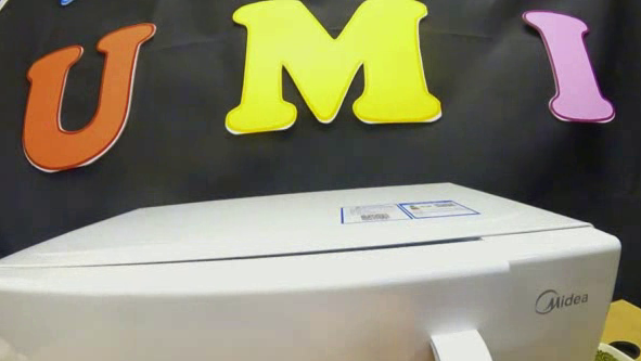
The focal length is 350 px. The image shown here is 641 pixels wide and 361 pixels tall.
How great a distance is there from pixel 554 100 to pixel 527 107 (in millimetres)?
67

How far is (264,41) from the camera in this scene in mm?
534

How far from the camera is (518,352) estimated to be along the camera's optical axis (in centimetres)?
11.4

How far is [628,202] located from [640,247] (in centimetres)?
11.3

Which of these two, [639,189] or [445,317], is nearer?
[445,317]

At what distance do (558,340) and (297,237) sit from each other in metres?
0.135

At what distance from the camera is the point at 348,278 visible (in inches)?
4.57

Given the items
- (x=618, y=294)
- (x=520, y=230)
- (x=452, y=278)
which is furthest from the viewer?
(x=618, y=294)

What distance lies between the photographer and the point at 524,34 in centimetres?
53.5

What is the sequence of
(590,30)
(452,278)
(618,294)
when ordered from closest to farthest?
(452,278) < (618,294) < (590,30)

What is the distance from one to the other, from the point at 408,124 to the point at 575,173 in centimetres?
32.7

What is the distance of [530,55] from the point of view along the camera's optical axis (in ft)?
1.735

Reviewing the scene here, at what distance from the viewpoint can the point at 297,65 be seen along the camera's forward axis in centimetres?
53.4

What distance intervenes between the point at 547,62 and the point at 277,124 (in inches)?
20.01

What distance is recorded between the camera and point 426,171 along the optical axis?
1.739 feet

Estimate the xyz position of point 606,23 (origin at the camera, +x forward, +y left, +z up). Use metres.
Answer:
(0.509, -0.593, 0.457)

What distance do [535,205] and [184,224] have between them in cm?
54.5

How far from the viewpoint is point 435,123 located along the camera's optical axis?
53.3 centimetres

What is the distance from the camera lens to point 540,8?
53.4cm

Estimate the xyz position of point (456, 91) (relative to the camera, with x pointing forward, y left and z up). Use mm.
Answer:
(535, -217, 177)

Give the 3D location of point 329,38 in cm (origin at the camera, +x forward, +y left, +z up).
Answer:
(53.8, -0.2, 27.0)

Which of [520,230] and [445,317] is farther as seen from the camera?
[520,230]

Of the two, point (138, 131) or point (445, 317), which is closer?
point (445, 317)
